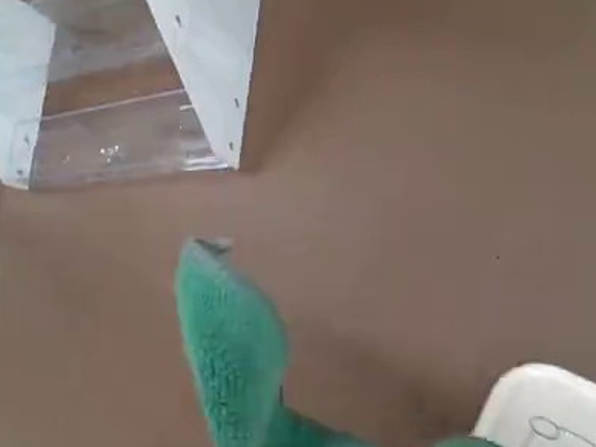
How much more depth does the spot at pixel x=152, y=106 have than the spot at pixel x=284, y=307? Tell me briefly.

0.150m.

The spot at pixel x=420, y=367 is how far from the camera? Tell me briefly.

Looks like 0.449m.

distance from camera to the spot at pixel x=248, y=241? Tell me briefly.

0.561m from the camera.

